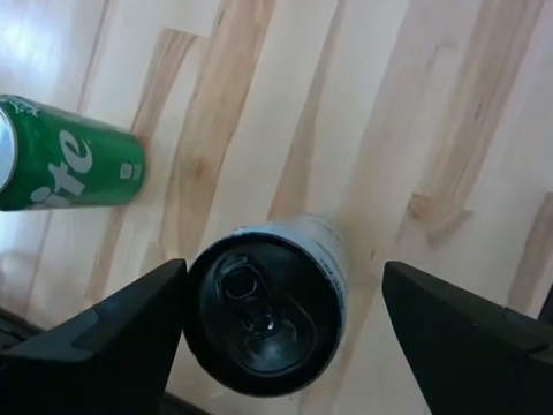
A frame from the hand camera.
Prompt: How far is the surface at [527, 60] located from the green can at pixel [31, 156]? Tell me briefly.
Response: Close to 30.0 centimeters.

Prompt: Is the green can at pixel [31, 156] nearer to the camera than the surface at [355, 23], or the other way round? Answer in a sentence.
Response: That's the green can at pixel [31, 156].

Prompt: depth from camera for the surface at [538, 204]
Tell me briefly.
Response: 24.9 centimeters from the camera.

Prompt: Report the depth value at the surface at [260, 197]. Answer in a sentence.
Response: I'd estimate 28.2 centimeters.

